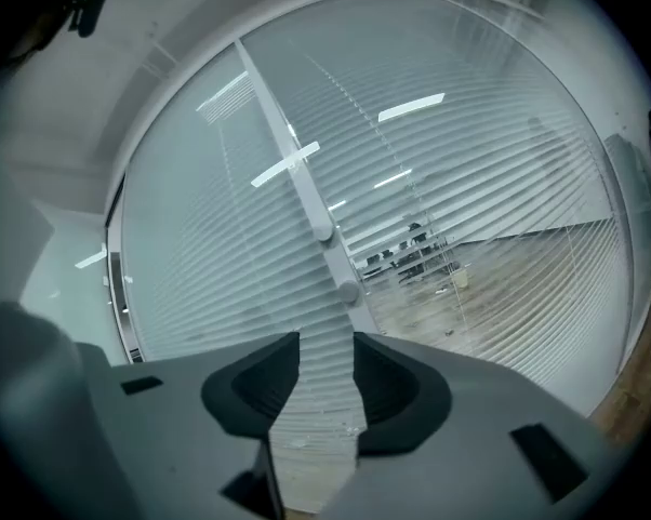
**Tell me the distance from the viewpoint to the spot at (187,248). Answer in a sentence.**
Relative to the camera, the spot at (187,248) sits at a depth of 406 mm.

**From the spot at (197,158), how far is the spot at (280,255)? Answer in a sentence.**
The 3D distance between the spot at (197,158) and the spot at (280,255) comes to 488 mm.

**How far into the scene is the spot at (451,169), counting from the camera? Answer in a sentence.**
The image puts the spot at (451,169) at a depth of 237 mm.

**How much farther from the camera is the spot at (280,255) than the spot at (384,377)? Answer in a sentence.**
Depth-wise, the spot at (280,255) exceeds the spot at (384,377) by 256 mm.

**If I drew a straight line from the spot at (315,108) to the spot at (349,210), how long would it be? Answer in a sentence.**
The distance separating the spot at (315,108) and the spot at (349,210) is roughly 286 mm.

